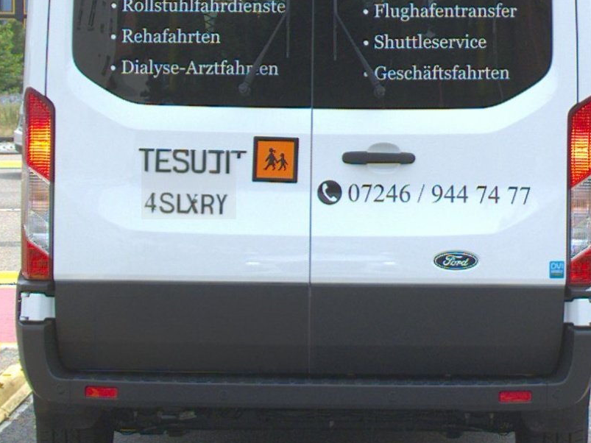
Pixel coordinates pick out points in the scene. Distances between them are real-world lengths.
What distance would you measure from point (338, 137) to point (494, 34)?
0.63 meters

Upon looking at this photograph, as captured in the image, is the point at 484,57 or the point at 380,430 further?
the point at 380,430

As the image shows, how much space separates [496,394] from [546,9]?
1.32 meters

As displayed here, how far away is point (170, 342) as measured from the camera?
8.01m

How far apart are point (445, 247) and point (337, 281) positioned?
36 cm

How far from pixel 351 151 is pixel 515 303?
0.71 meters

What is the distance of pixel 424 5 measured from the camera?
7.96 metres

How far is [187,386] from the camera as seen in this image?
8.00 m

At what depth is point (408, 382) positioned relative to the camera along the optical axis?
8004mm

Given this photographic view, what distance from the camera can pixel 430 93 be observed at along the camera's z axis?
801 cm

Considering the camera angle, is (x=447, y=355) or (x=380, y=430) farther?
(x=380, y=430)

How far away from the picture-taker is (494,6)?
26.7 feet

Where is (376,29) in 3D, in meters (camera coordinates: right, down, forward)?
(0.25, -0.60, 7.94)

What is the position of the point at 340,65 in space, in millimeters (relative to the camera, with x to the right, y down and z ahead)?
(141, -493, 7987)

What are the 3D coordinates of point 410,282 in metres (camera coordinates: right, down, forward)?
(0.36, 0.19, 7.94)

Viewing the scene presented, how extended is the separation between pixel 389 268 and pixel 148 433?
1.54 meters

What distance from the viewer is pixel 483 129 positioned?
796cm

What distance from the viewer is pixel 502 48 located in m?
8.04

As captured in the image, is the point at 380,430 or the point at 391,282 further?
the point at 380,430

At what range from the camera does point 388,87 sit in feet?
25.9

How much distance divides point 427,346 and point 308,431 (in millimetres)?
1269
